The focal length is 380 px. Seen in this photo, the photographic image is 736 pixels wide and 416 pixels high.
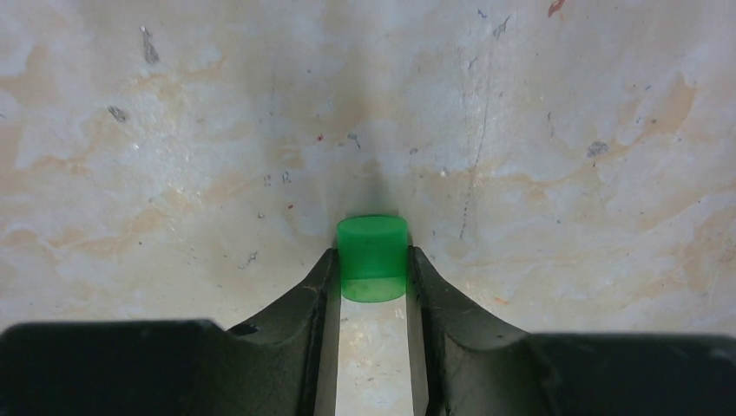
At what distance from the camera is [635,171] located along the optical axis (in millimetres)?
141

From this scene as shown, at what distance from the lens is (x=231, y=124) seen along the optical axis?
0.126 metres

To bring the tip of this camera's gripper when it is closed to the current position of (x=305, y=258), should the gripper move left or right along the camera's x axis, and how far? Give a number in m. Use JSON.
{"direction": "left", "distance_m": 0.028}

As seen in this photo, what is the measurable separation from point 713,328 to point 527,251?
0.114 m

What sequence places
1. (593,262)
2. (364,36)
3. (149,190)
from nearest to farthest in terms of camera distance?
(364,36), (149,190), (593,262)

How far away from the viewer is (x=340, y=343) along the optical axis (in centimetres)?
17.6

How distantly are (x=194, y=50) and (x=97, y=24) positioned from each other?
0.028m

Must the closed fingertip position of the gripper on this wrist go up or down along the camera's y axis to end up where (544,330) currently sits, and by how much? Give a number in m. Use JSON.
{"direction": "down", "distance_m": 0.039}

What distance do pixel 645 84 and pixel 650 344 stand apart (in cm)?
12.7

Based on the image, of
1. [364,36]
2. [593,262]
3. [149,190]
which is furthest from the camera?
[593,262]

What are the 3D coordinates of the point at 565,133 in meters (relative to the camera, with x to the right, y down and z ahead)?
(0.068, -0.026, 0.133)

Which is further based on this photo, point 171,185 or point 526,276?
point 526,276

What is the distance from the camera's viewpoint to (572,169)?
0.139 metres

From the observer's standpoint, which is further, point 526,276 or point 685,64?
point 526,276

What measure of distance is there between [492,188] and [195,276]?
0.124m

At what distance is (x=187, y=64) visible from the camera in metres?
0.116

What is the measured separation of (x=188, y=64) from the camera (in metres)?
0.116

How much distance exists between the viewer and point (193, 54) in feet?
0.378

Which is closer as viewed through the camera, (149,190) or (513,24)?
(513,24)

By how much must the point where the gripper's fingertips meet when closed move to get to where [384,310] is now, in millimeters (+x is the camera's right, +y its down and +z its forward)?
(5, 27, 18)

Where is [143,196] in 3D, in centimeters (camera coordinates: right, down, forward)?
(-8.5, -0.4, 13.7)

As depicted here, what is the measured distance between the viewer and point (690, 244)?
0.158 metres

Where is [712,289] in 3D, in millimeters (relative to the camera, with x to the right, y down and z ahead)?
(156, 38, 171)

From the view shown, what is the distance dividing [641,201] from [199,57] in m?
0.169

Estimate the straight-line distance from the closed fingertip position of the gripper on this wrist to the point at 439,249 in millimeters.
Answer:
27

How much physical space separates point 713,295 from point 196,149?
0.231 meters

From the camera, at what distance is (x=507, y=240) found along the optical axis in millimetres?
153
